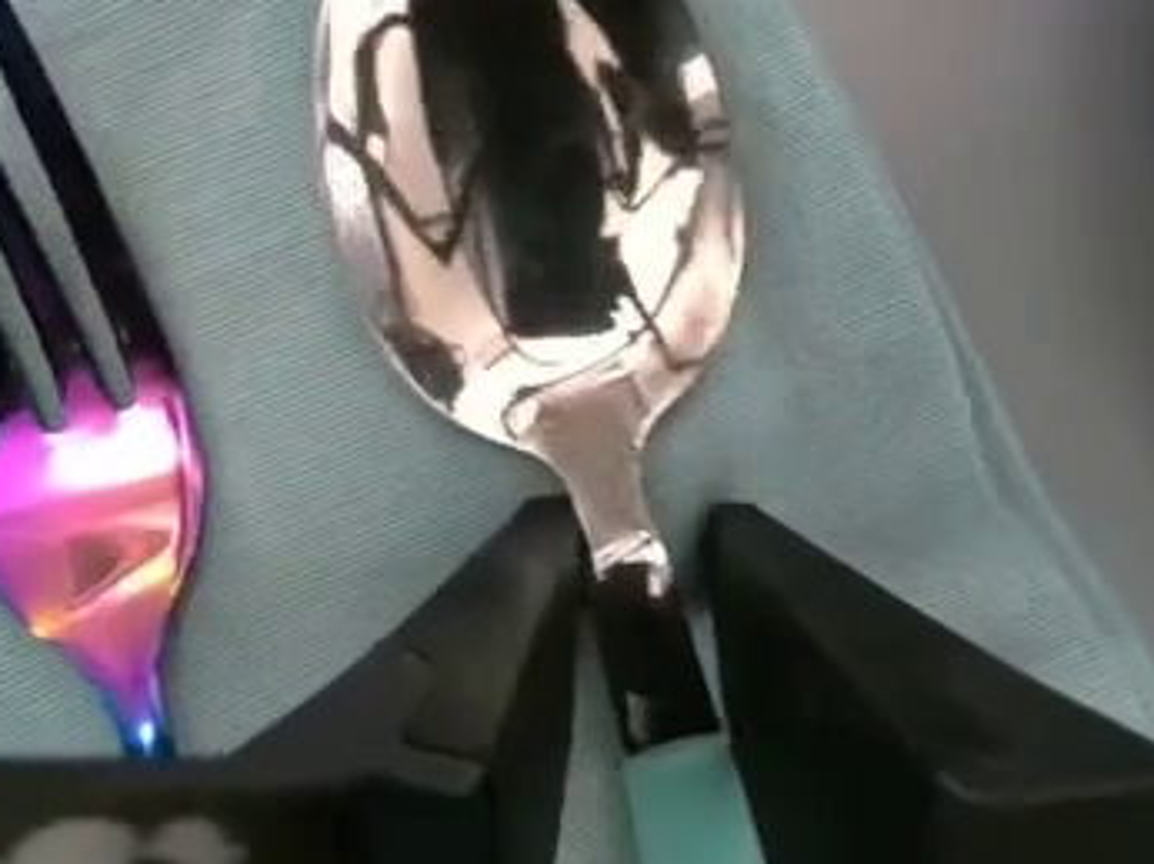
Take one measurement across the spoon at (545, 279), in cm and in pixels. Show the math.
Real span ≈ 3.5 cm
Opposite edges: (372, 314), (745, 239)
Span in the image = √((745 − 372)² + (314 − 239)²) = 380 px
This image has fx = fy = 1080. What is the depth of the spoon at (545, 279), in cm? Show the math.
Distance from the camera = focal length × real span / span in the image = 1080 × 3.5 / 380 = 9.9 cm
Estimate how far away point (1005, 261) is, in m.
0.113
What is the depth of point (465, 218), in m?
0.099
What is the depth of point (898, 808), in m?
0.063
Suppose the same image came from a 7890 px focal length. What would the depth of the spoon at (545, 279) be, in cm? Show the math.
Distance from the camera = focal length × real span / span in the image = 7890 × 3.5 / 380 = 72.7 cm
